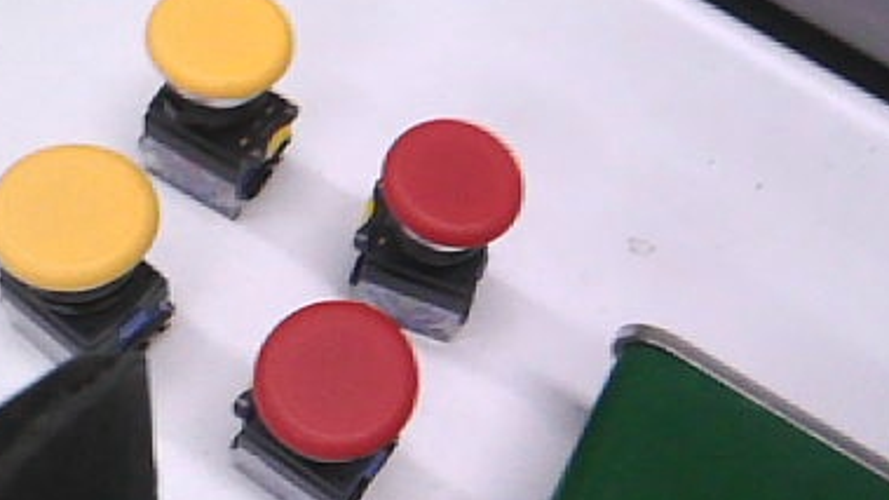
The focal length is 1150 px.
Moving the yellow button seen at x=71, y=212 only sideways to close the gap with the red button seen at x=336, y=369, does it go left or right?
right
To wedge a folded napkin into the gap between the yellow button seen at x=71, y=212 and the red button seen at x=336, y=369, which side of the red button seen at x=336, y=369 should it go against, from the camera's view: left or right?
left
